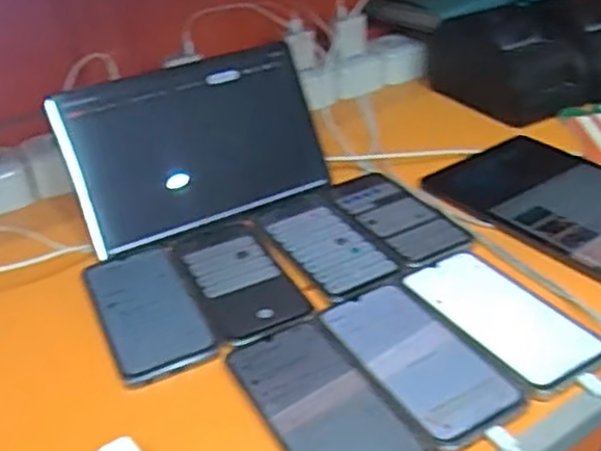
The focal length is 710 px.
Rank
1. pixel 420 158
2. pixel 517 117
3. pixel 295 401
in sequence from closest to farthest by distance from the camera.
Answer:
pixel 295 401 < pixel 420 158 < pixel 517 117

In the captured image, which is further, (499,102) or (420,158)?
(499,102)

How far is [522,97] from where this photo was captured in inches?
34.56

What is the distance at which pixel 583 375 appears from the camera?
0.495 m

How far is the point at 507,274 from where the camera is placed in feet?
1.964

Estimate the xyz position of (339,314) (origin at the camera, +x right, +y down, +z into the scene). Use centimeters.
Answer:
(3.2, 7.2, 57.8)

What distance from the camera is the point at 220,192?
29.16 inches

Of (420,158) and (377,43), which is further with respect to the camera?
(377,43)

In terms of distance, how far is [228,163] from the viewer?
2.430ft

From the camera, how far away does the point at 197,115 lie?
72.4 centimetres

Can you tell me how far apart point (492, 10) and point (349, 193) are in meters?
0.422

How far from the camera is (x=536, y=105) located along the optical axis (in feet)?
2.918

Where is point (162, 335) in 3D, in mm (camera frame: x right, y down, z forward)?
(-110, 87, 575)

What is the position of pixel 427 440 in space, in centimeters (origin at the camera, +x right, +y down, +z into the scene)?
(8.3, 14.0, 46.2)

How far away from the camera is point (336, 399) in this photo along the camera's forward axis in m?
0.501

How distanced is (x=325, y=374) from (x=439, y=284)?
5.43 inches

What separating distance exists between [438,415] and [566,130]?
1.570 ft

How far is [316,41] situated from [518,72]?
0.888 ft

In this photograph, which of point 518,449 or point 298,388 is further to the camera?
point 298,388

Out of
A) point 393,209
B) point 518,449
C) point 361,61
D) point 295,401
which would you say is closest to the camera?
point 518,449

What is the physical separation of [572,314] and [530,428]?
0.394 ft

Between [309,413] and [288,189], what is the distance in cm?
31.5

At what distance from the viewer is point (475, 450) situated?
0.456 m
